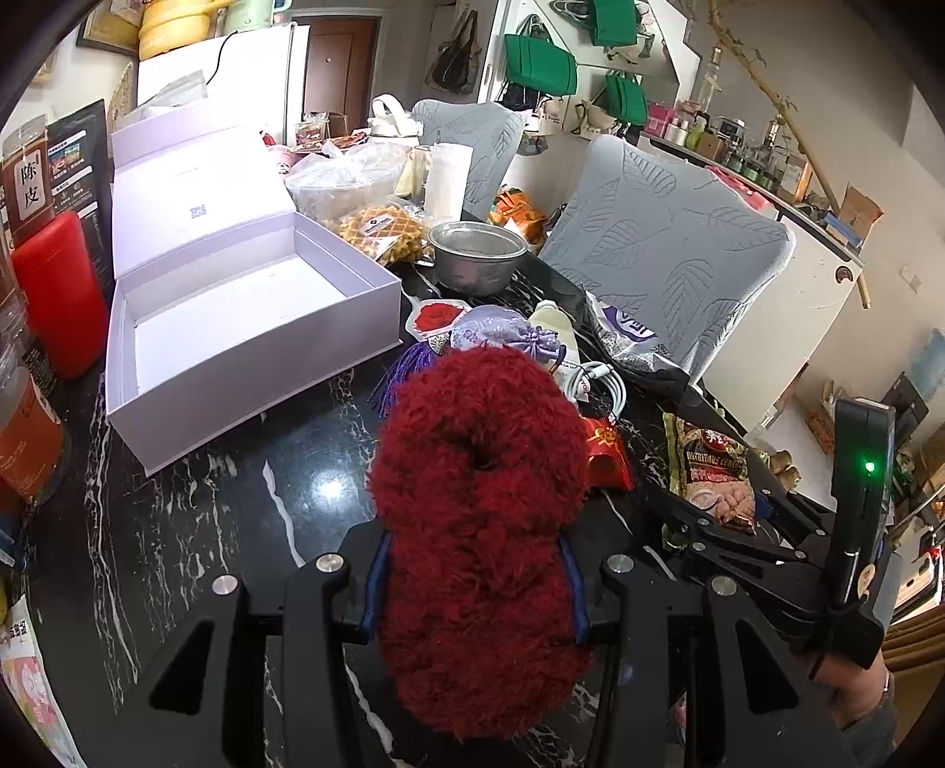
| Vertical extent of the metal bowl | 0.056 m. |
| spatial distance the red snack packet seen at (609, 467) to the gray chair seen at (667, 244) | 0.499 m. |
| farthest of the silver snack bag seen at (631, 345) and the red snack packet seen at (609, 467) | The silver snack bag. |
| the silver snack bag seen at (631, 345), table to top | 0.047 m. |
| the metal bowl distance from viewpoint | 0.301 m. |
